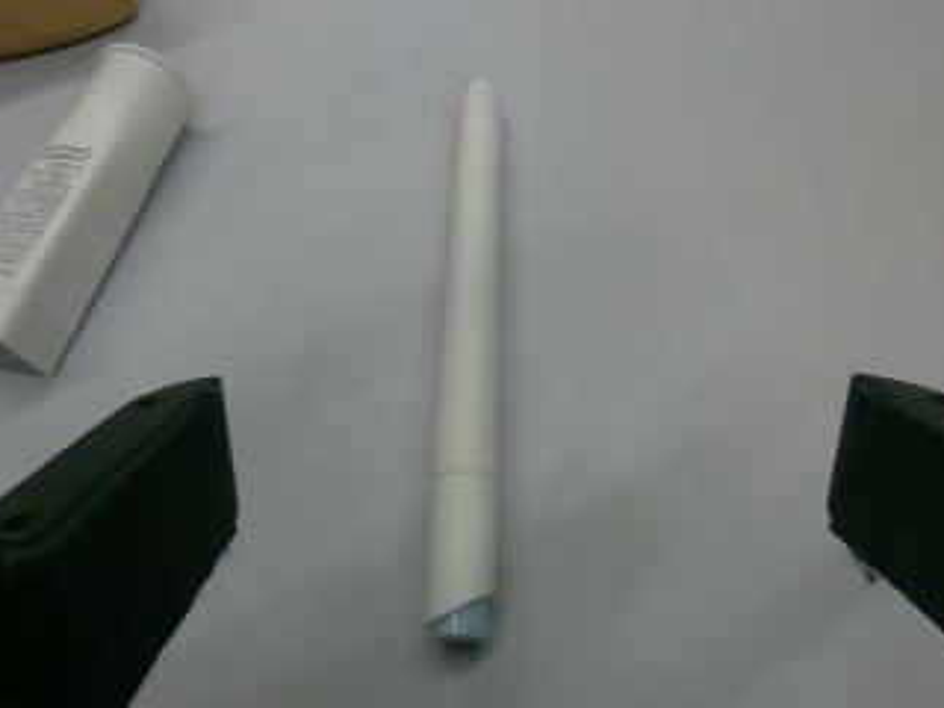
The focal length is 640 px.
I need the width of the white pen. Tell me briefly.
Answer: The physical width of the white pen comes out to 1.2 cm.
